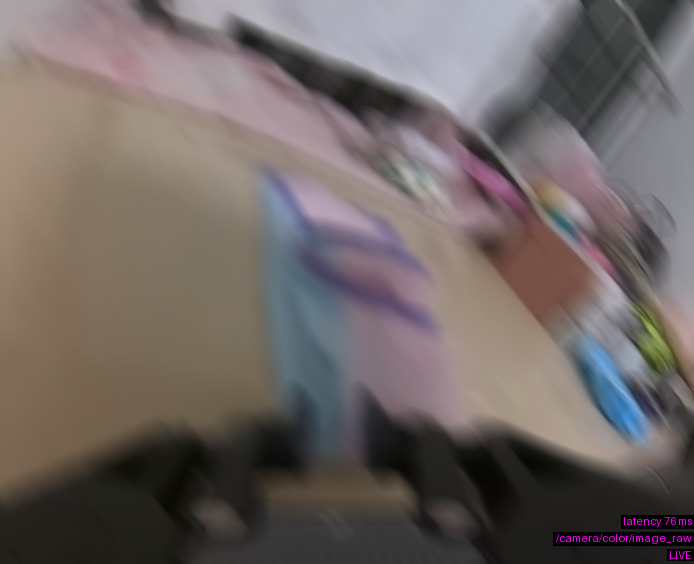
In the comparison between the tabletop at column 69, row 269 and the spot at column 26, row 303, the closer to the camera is the spot at column 26, row 303.
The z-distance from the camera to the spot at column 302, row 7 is 627mm.
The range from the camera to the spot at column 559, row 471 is 72mm.
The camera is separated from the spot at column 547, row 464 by 75mm.
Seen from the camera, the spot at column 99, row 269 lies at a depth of 181mm.
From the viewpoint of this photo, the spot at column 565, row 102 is 960mm away.
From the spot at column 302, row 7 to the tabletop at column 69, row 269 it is 696mm.
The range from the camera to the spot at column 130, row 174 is 266mm.
